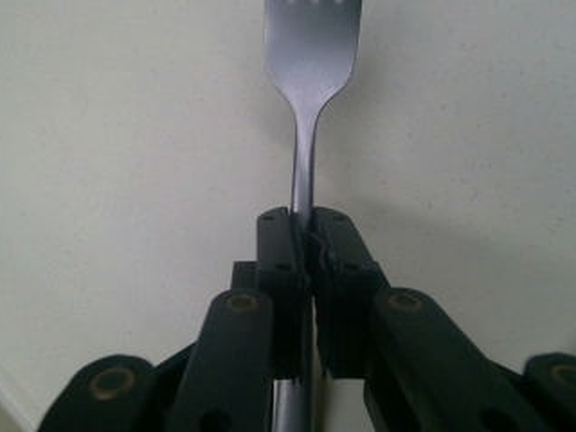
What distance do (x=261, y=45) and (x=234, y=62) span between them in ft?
0.035

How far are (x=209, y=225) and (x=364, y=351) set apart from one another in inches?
3.05

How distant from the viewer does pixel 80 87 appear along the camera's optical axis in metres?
0.151

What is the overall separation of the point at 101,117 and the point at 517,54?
0.467 feet

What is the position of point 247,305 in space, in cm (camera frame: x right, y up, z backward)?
(-0.7, -1.6, -7.0)

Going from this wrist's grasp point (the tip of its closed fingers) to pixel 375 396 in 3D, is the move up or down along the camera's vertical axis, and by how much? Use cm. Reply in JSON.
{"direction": "down", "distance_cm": 2.7}

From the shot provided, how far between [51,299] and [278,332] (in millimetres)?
125

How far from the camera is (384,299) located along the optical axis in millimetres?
72

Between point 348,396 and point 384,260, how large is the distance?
4.3cm

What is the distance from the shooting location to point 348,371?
7.9cm

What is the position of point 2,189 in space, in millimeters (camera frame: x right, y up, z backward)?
(-123, 11, -162)

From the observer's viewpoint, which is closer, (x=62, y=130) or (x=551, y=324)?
(x=551, y=324)

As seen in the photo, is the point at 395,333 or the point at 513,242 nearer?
the point at 395,333

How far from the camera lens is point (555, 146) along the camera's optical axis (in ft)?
0.363

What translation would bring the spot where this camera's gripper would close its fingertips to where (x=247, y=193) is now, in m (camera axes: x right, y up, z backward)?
(-0.017, 0.014, -0.022)

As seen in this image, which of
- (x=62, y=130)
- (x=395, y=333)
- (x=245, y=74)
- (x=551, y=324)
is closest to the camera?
(x=395, y=333)

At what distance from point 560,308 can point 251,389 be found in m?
0.098

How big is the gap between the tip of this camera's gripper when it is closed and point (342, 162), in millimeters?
31

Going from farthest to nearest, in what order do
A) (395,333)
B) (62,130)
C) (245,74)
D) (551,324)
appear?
(62,130) > (245,74) > (551,324) > (395,333)

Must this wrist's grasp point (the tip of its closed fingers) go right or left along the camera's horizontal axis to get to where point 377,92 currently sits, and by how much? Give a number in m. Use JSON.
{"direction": "right", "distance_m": 0.025}

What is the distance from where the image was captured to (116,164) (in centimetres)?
14.8

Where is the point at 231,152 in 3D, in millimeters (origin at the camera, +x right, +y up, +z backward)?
(-20, 22, -136)

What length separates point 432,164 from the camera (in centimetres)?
11.9

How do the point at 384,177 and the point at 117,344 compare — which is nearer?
the point at 384,177

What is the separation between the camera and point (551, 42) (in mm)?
110

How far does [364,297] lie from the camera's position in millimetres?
76

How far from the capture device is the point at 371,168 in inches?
4.87
